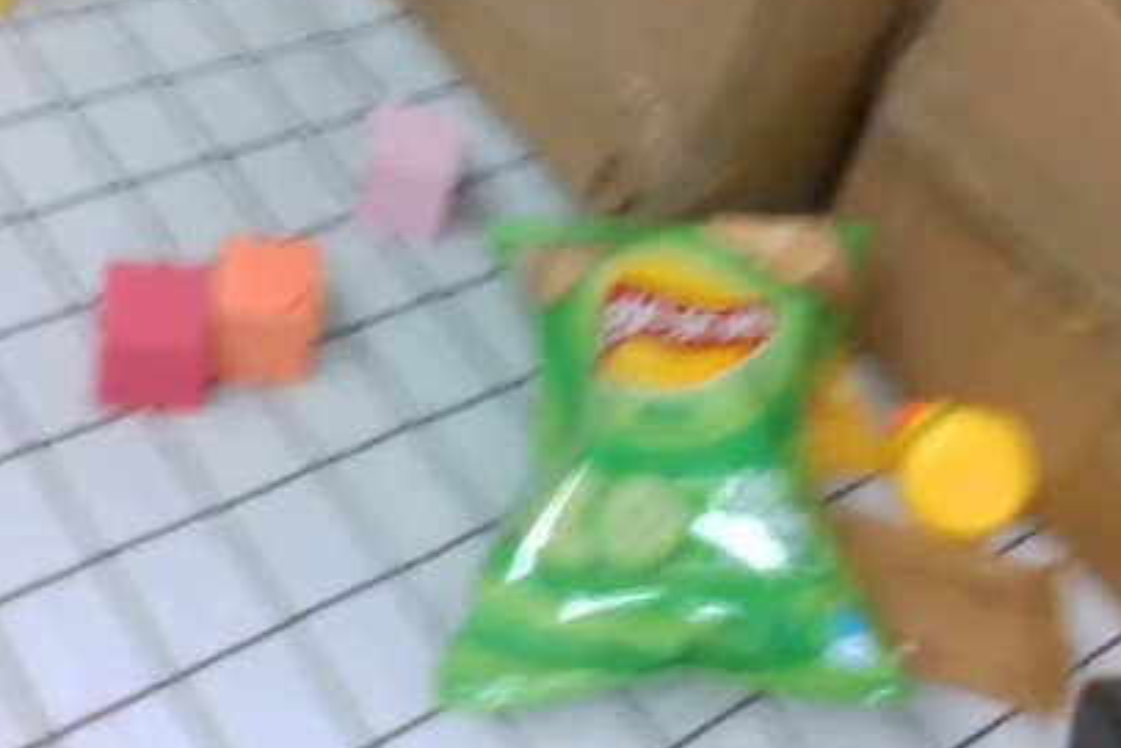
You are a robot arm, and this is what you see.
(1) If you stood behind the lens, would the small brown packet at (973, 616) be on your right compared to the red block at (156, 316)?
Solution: yes
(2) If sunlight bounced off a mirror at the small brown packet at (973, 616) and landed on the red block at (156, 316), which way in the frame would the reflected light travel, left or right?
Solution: left
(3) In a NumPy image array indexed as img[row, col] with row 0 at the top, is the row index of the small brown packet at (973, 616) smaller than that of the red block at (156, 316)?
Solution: no
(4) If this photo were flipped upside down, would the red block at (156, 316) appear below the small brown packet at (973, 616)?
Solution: yes
